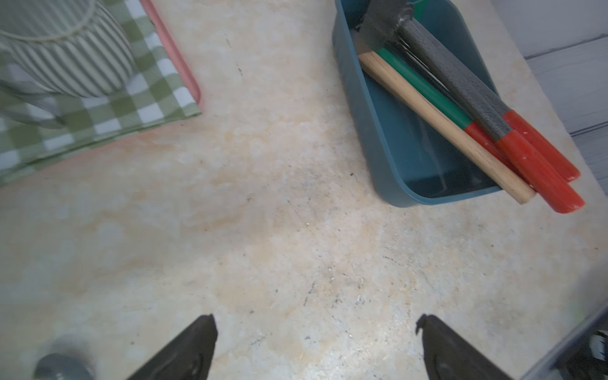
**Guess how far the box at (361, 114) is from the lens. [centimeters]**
About 29.8cm from the camera.

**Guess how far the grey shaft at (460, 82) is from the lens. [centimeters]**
About 29.8cm from the camera.

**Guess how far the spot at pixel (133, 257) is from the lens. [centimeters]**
About 22.8cm from the camera.

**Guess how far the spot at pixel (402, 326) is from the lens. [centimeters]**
About 28.2cm from the camera.

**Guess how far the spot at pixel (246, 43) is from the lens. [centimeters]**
About 33.5cm from the camera.

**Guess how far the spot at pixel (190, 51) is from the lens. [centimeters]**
About 30.8cm from the camera.

